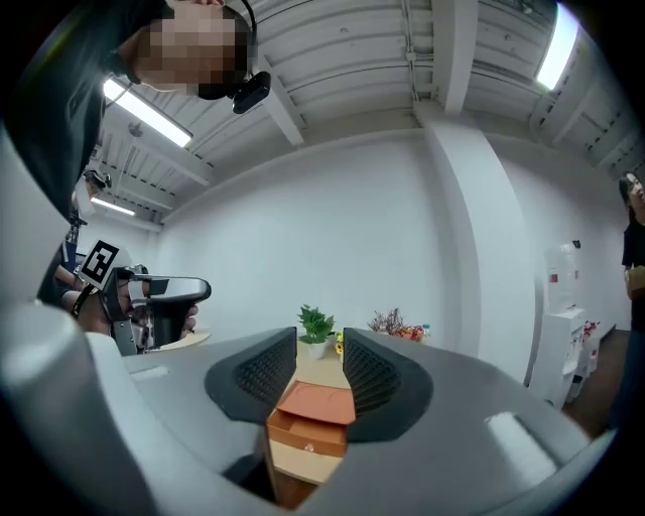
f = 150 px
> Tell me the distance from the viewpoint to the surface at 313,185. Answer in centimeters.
Estimated at 144.6 centimeters.
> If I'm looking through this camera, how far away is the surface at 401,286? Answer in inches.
That's 41.7 inches.
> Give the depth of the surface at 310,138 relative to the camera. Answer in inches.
Depth: 56.6 inches.
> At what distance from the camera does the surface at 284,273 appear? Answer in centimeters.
The camera is 141.0 centimeters from the surface at 284,273.
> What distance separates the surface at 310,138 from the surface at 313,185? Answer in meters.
Somewhere around 0.600 meters.
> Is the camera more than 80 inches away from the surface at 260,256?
no
